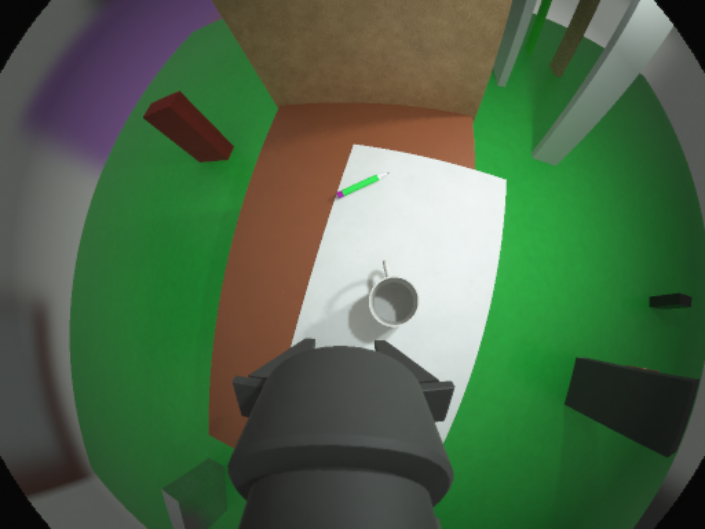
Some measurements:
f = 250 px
Q1. If I drew a straight line from the marker at (360,185) to the mug at (394,299), how long would it be, in mm? Digits only.
A1. 264

Q2. What's the depth of the marker at (360,185) in this frame, in mm? Digits only.
A2. 546

Q3. Depth estimate for the mug at (394,299), please. (in mm) Digits only.
A3. 504

Q4. From this vantage point, how far off is point (192,232), in mm? Digits only.
A4. 1673

Q5. the camera and point (409,261) less than 1000mm apart? Reply YES or NO.
A5. YES

Q6. What's farther from the viewpoint: point (620,221) or point (304,214)?
A6. point (620,221)

Q7. Tell me if point (357,161) is nearer to the camera than 900mm. Reply YES or NO.
A7. YES

